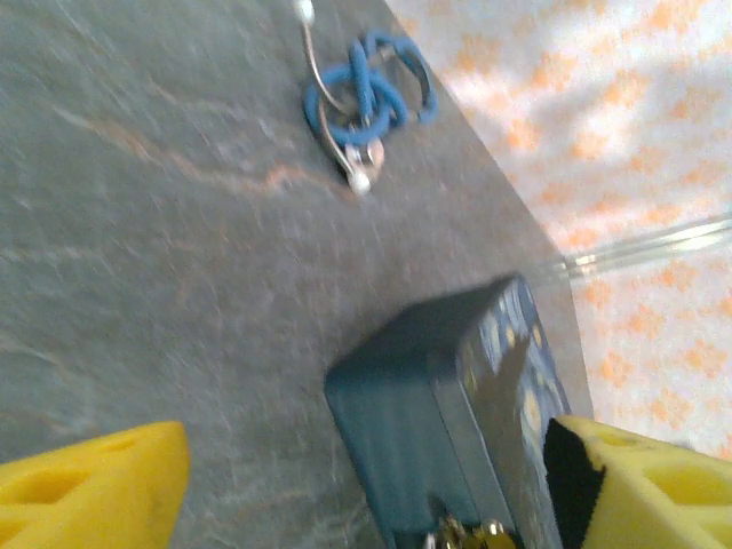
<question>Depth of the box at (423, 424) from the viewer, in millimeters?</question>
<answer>approx. 185 millimeters</answer>
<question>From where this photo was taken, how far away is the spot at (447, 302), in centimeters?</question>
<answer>approx. 25.9 centimeters</answer>
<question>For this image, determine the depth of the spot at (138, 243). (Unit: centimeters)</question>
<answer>approx. 16.1 centimeters</answer>
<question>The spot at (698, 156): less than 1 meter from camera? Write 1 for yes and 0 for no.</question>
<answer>1</answer>
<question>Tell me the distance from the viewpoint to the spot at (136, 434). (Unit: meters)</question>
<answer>approx. 0.084 meters</answer>
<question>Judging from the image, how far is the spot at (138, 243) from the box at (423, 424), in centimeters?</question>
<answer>approx. 13.1 centimeters</answer>
